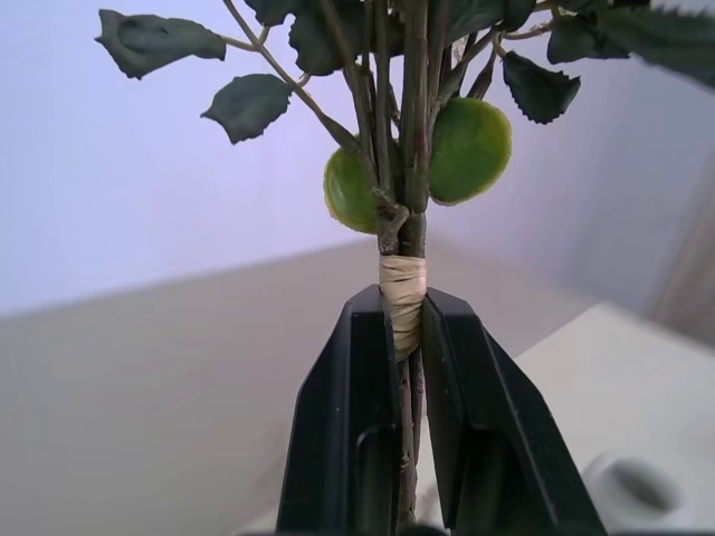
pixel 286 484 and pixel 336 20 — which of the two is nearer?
pixel 286 484

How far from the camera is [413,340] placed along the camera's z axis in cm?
9.4

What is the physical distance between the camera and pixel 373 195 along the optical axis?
0.311ft

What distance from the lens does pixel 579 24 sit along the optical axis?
0.305ft

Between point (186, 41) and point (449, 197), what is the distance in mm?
76

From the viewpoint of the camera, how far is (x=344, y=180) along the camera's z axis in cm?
10.0

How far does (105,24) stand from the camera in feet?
0.32

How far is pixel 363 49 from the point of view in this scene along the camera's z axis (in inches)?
3.56

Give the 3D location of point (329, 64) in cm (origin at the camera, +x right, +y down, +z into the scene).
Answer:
(-0.6, -4.5, 9.4)

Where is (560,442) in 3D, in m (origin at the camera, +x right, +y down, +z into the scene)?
(0.029, 0.025, 0.062)

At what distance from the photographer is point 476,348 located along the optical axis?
0.242 ft

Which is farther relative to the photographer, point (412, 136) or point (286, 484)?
point (412, 136)

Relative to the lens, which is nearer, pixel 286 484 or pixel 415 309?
pixel 286 484

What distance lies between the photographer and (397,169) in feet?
0.31

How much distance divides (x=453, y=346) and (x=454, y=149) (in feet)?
0.14

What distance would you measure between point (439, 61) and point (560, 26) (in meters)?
0.03

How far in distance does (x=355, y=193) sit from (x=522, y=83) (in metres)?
0.05

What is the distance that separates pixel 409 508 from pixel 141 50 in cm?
12.6

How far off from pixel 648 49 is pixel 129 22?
4.40 inches

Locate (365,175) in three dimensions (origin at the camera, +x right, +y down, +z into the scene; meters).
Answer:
(0.002, -0.021, 0.097)

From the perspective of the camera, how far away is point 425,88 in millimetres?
89
